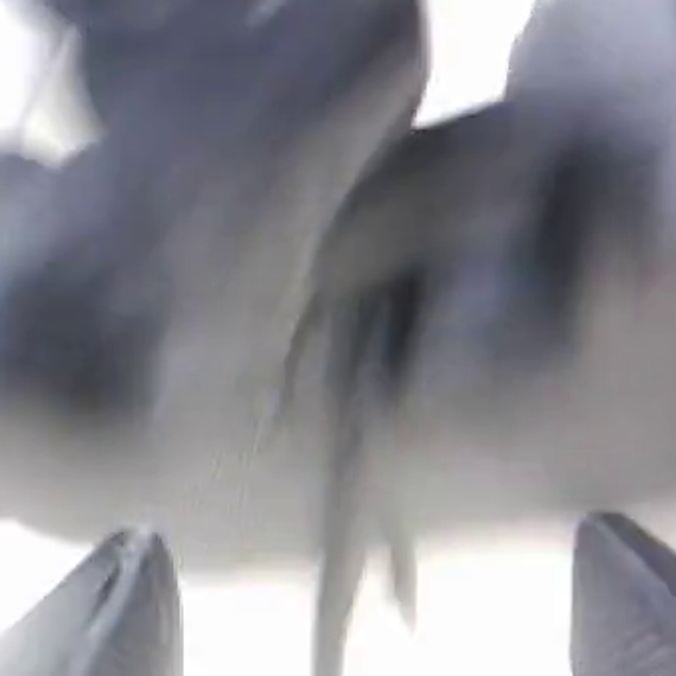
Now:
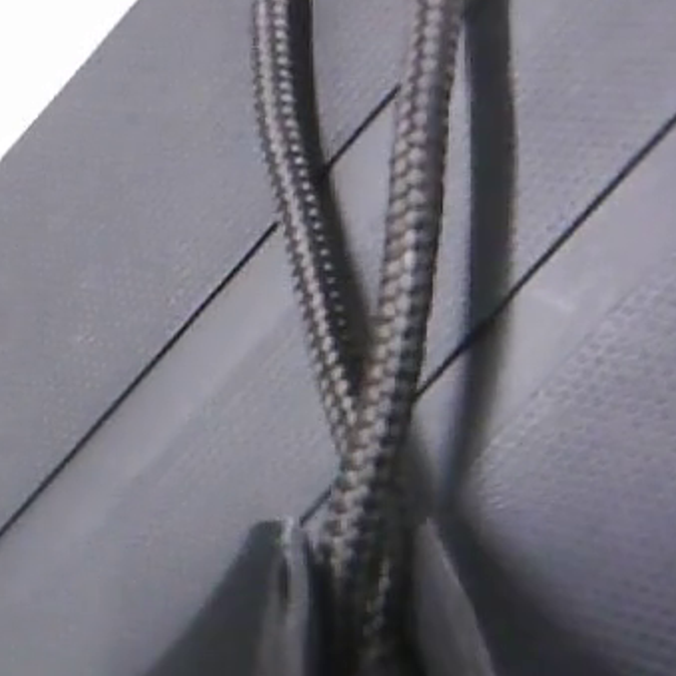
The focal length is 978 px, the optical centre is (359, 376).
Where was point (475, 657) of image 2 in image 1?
on the gripper
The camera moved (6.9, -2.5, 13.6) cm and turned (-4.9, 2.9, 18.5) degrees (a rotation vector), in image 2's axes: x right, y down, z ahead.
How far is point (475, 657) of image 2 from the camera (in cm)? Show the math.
Match in image 1: it moves with the camera, so can't triangulate
Depth by eye ≈ 8.3 cm
